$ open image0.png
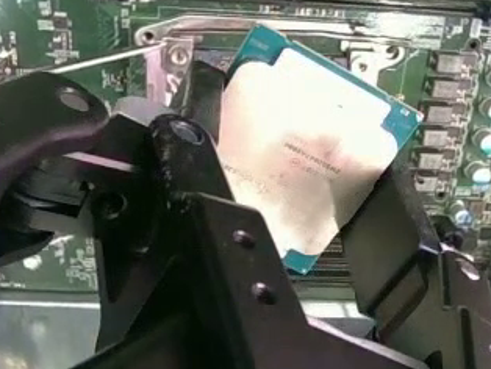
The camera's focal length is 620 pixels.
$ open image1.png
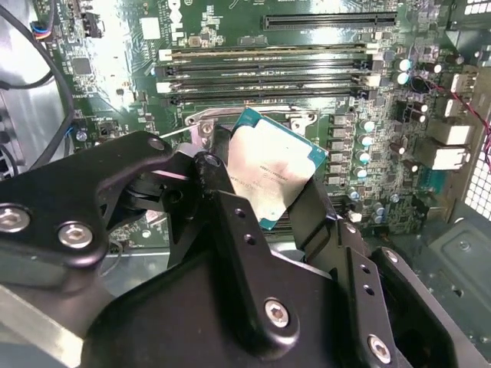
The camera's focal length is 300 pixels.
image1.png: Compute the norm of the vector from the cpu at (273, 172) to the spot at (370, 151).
about 147 mm
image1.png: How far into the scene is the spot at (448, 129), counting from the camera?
about 224 mm
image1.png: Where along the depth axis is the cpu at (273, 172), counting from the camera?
about 144 mm
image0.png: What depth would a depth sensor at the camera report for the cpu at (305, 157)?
about 144 mm
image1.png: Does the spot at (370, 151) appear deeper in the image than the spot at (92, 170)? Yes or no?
yes
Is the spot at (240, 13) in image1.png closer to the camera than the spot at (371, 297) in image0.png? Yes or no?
no
